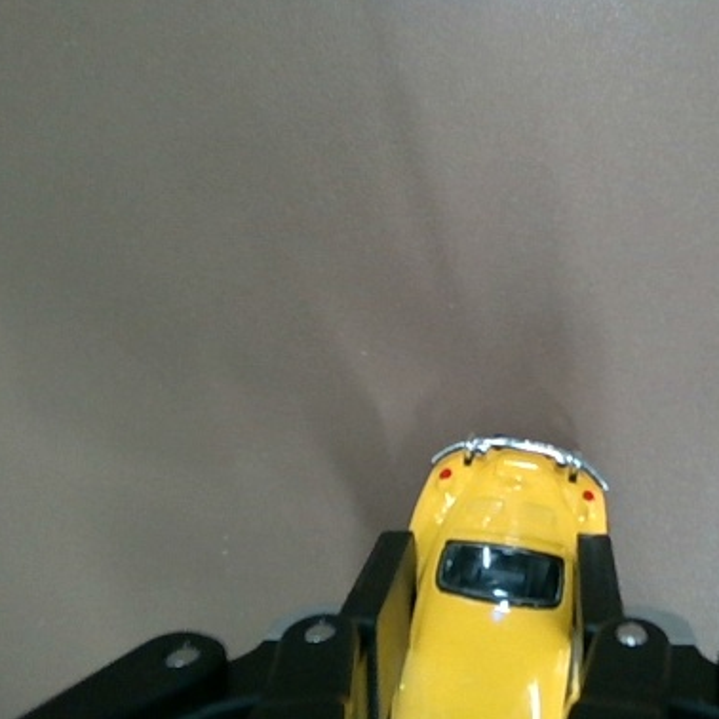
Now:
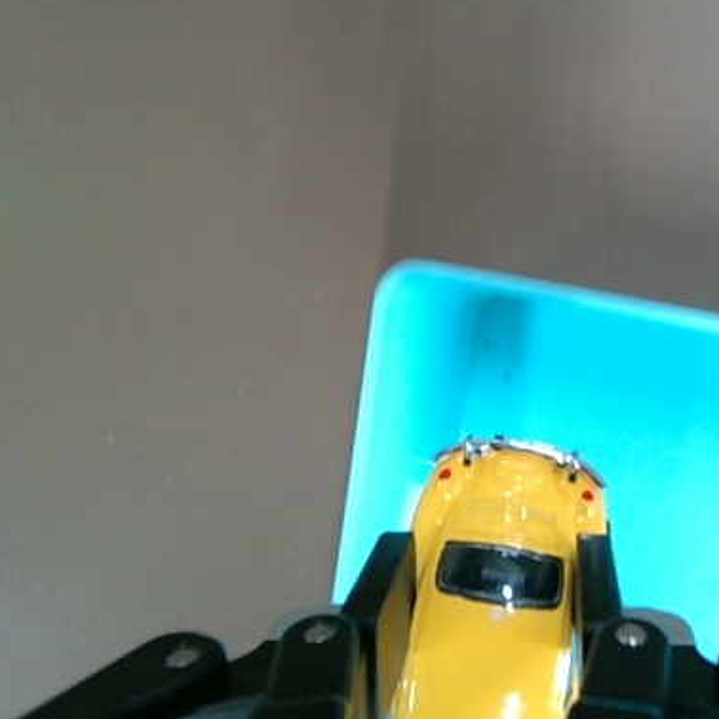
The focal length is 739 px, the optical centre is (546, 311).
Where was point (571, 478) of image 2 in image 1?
moved
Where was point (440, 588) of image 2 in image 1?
moved
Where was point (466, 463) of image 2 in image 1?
moved
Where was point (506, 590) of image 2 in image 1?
moved
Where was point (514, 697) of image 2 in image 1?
moved
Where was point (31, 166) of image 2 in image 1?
out of view
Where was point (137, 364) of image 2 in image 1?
out of view
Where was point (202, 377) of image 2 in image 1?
out of view
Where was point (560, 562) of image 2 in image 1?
moved
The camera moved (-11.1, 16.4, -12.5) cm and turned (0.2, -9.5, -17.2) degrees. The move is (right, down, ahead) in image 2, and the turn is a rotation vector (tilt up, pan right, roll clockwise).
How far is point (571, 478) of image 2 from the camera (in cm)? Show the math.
Match in image 1: it moved, so can't triangulate
Depth by eye ≈ 16.8 cm
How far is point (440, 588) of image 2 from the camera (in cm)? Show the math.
Match in image 1: it moved, so can't triangulate
Depth by eye ≈ 14.7 cm
